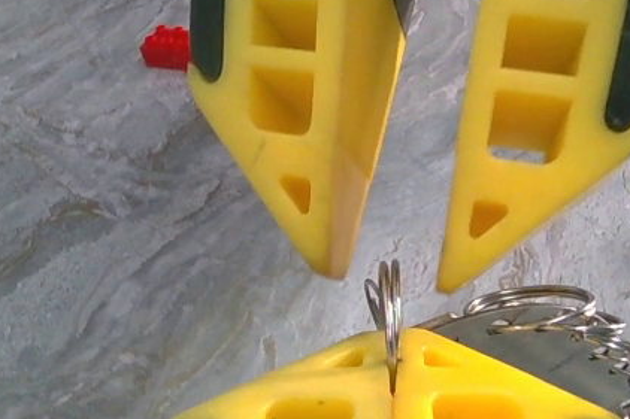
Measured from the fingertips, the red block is 0.43 metres away.
